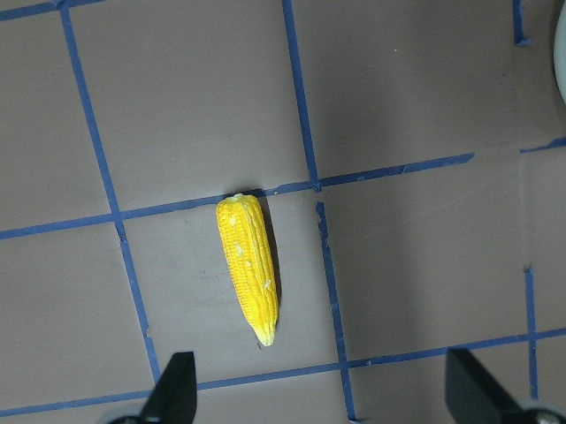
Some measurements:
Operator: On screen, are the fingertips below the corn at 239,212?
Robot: Yes
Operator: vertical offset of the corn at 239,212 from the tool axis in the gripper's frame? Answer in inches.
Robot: Up: 1.0 inches
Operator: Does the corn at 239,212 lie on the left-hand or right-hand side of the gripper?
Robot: Left
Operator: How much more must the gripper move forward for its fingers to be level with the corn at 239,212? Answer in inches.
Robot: Roughly 11.3 inches
